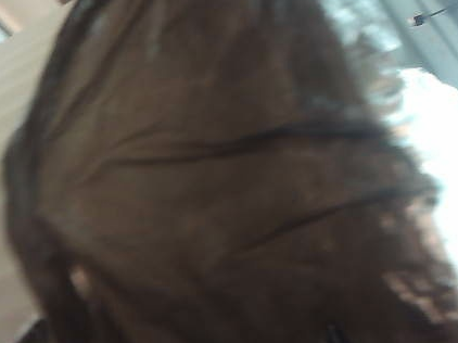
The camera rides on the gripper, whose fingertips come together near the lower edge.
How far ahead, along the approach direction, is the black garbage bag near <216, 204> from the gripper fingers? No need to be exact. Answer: Along the gripper's pointing direction, the black garbage bag near <216, 204> lies ahead of the fingertips by 2cm.
